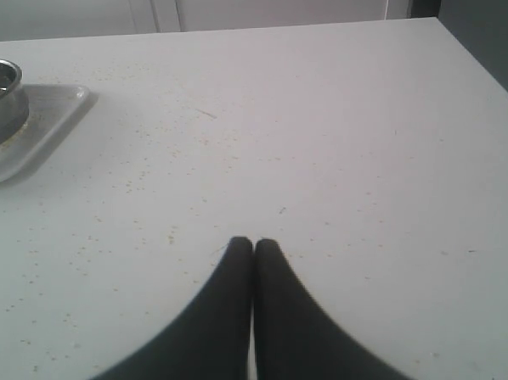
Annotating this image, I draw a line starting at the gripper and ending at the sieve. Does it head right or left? Left
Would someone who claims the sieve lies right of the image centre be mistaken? Yes
